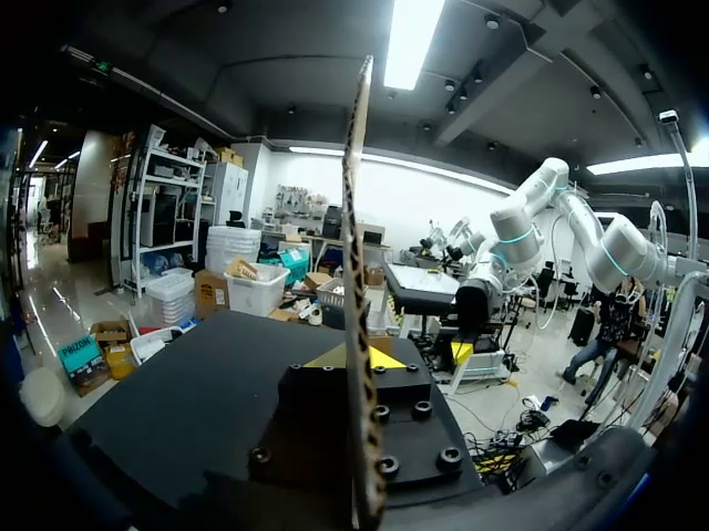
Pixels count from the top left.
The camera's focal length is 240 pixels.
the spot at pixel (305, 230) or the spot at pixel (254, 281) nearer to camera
The spot at pixel (254, 281).
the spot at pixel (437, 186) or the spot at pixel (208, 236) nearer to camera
The spot at pixel (208, 236).
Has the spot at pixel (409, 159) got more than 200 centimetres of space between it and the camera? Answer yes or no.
Yes.
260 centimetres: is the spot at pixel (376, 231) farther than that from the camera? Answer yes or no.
Yes.
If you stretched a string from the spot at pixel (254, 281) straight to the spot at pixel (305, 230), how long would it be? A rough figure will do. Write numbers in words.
Three hundred seventy-seven centimetres.
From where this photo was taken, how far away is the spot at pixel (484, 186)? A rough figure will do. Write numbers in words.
Four hundred seventy-eight centimetres.
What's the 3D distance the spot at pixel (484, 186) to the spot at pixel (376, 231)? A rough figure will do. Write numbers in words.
Two hundred ninety-two centimetres.
